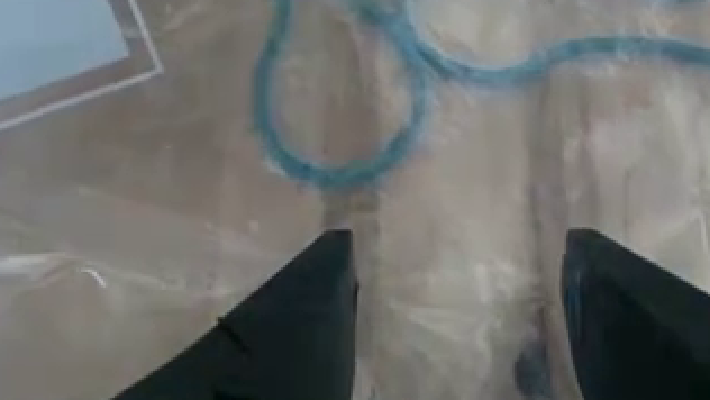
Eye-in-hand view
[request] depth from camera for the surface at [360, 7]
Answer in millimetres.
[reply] approx. 131 millimetres
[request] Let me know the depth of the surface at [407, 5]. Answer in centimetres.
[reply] approx. 13 centimetres
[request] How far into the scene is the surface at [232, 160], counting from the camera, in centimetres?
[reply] approx. 12 centimetres
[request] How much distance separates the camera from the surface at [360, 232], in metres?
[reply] approx. 0.12 metres
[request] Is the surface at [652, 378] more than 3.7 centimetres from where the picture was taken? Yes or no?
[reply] yes
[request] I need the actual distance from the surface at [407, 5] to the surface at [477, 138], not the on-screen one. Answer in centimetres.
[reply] approx. 3 centimetres
